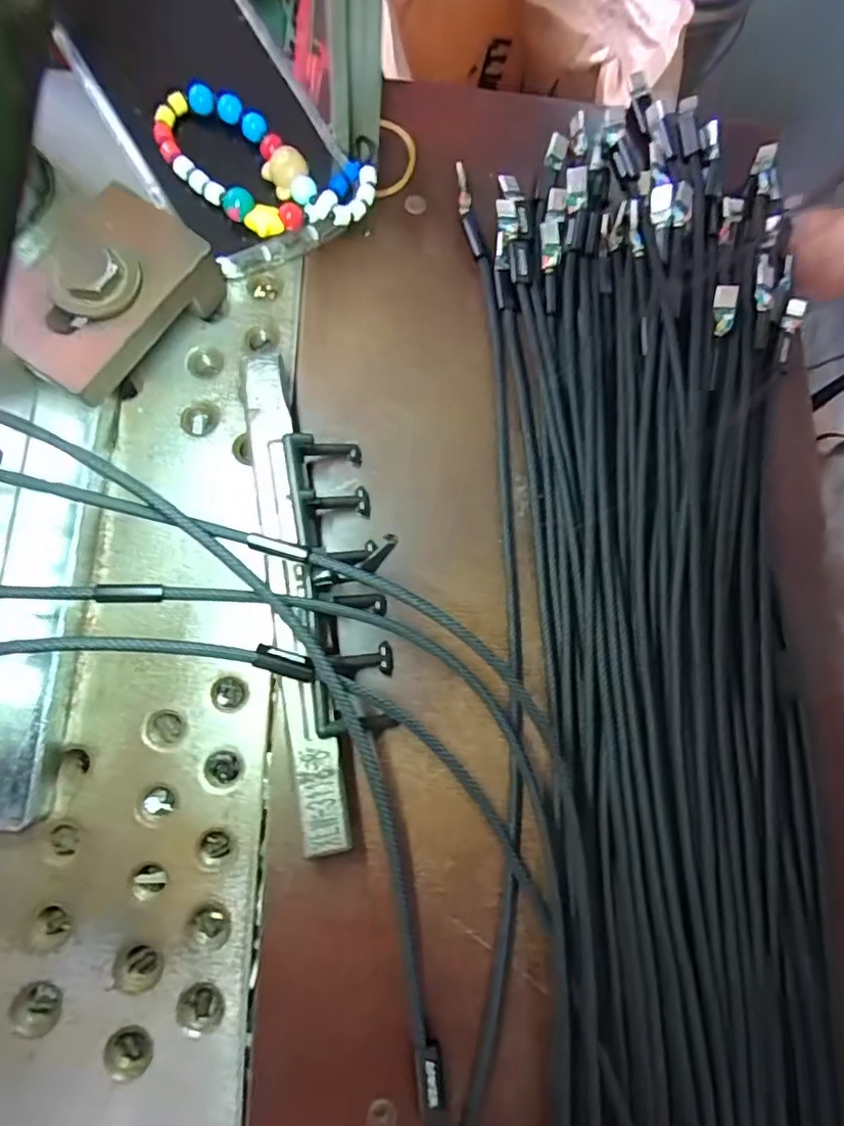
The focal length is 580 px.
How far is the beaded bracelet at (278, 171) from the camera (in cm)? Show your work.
Edge pixels: (153, 111), (364, 217)
True size: about 9.8 cm
Apparent size = sqrt((364 - 153)^2 + (217 - 111)^2) = 236 px
Depth = focal length * true size / apparent size = 580 * 9.8 / 236 = 24.1 cm
